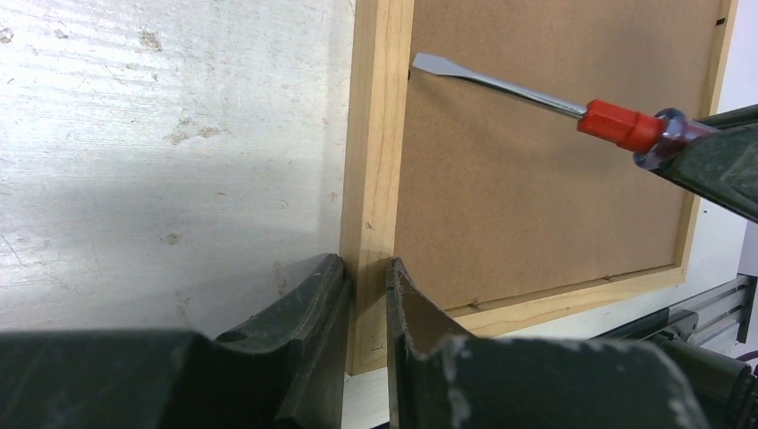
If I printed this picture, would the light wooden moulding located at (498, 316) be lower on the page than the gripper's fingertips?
Yep.
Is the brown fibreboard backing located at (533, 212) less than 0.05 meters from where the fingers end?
Nope.
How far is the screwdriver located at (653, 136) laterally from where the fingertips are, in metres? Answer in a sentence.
With respect to the gripper tips, the lateral displacement of the screwdriver located at (653, 136) is 0.093 meters right.
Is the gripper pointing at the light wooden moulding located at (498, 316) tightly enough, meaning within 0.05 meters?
Nope.
